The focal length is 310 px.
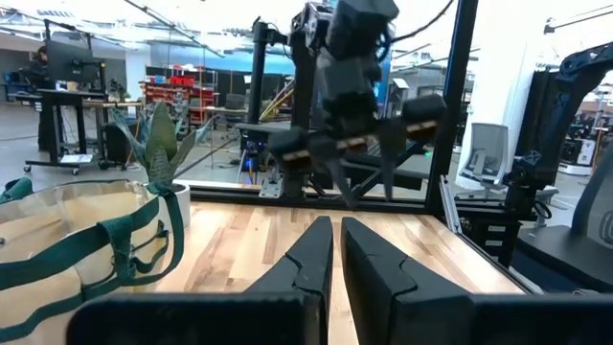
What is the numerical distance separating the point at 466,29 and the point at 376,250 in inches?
27.32

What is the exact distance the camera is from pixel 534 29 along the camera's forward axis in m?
2.880

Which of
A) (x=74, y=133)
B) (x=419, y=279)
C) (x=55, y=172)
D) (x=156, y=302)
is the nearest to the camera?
(x=156, y=302)

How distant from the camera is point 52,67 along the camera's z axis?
3107mm

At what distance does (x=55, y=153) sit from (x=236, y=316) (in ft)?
12.888

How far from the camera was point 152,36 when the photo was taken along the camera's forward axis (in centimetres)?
381.9

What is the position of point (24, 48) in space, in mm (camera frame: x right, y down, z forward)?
(-3225, -1439, 3483)

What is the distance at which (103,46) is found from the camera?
3.761 meters

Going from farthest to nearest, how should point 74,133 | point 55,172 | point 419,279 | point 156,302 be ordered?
1. point 74,133
2. point 55,172
3. point 419,279
4. point 156,302

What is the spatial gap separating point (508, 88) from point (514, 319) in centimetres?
370.1

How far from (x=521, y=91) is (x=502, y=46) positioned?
50.1 cm

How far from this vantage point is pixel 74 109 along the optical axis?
331.1 centimetres

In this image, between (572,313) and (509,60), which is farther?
(509,60)

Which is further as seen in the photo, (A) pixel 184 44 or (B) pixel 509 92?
(A) pixel 184 44

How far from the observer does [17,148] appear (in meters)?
3.097

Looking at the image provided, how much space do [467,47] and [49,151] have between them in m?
3.846

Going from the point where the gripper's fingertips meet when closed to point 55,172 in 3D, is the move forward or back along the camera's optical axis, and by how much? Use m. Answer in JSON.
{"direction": "forward", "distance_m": 2.584}

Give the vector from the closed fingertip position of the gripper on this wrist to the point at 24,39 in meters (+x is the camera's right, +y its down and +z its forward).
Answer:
(-3.235, -1.556, 3.375)

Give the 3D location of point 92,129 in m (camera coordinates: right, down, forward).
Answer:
(-2.438, -0.514, 3.455)

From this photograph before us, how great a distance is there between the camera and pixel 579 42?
133.56 inches

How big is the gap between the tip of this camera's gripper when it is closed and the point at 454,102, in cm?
66.7

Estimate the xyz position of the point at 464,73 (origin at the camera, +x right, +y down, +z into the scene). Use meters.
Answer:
(0.326, -0.215, 0.649)

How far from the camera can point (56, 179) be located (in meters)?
2.536

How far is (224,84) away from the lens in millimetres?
3656

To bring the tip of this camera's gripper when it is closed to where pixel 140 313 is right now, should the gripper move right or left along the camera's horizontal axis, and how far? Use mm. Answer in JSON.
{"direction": "left", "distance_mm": 30}

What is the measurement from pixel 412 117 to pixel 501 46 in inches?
138.75

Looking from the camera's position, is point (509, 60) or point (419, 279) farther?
point (509, 60)
